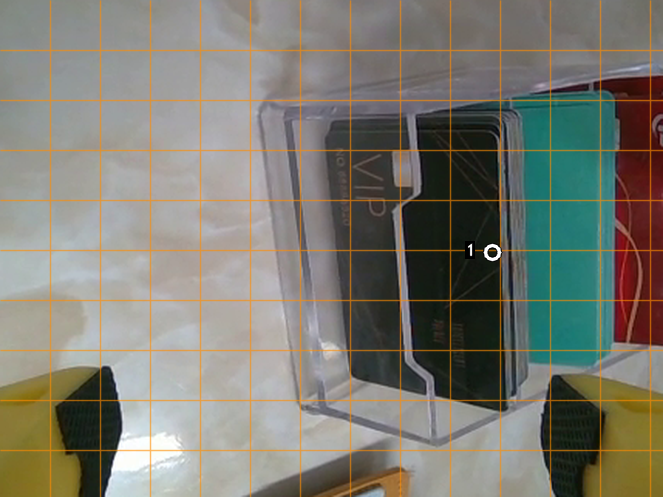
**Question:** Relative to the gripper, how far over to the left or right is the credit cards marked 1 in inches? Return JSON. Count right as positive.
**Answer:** {"right_in": 1.7}

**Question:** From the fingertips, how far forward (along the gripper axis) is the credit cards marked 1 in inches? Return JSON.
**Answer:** {"estimate_in": 2.9}

